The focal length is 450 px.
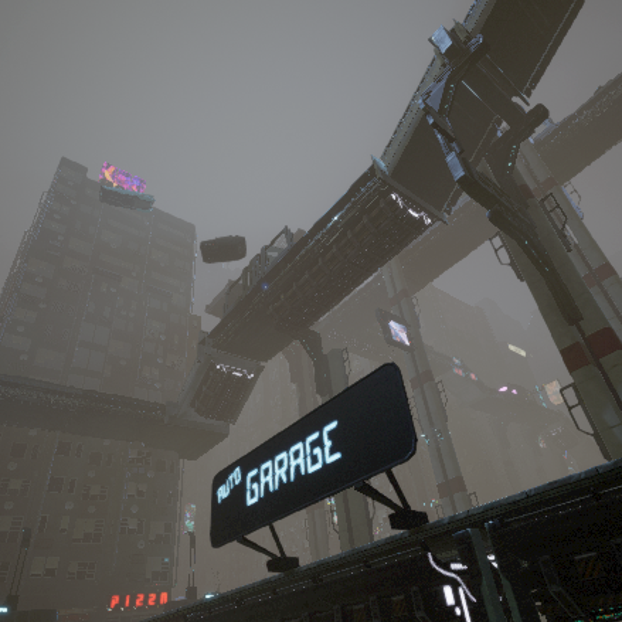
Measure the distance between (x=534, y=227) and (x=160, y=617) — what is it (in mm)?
22342

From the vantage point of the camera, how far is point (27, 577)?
33.2 m

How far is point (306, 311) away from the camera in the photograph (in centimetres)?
2927

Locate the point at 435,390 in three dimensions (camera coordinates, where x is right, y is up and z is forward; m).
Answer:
(10.44, -6.59, 36.87)

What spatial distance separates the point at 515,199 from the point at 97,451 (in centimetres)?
4022

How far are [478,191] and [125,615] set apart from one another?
40.9 m

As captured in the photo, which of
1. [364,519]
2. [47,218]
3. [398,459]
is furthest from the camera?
[47,218]

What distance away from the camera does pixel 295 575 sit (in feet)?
41.9

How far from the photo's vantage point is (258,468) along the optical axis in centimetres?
1192

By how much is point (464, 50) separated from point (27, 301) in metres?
42.3

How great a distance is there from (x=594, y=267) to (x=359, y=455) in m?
27.5

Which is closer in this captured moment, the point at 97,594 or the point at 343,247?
the point at 343,247

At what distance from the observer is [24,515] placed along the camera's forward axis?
36.4 metres

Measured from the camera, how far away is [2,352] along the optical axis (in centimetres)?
4053

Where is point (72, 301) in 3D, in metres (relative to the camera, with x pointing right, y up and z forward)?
(-24.72, 0.98, 48.89)

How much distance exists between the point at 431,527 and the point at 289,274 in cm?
2087

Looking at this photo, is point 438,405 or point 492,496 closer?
point 438,405

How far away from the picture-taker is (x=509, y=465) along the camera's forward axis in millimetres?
71876

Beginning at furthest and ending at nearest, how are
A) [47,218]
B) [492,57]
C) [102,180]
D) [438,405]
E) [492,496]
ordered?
[492,496], [102,180], [47,218], [438,405], [492,57]

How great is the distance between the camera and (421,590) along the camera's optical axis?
9.63 meters

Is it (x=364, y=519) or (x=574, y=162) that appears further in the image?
(x=574, y=162)

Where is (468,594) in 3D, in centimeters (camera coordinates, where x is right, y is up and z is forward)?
(348, -623, 965)

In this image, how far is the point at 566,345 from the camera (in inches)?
729
